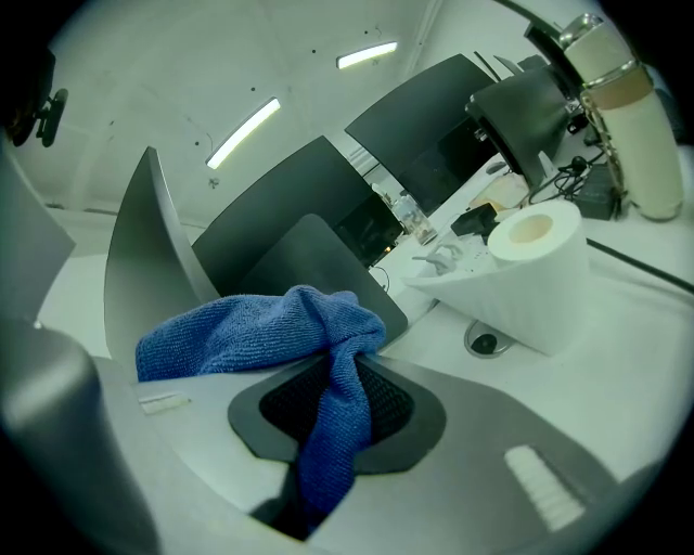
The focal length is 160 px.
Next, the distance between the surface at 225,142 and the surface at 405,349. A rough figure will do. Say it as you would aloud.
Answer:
Two hundred fifty-five centimetres
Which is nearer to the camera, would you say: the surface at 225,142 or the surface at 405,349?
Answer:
The surface at 405,349
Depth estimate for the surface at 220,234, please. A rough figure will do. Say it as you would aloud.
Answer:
Thirty-six centimetres
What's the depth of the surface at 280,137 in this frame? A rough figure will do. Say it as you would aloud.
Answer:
Two hundred thirty-six centimetres
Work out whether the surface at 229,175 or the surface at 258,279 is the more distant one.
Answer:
The surface at 229,175
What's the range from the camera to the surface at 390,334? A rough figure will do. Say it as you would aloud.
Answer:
Twenty-five centimetres
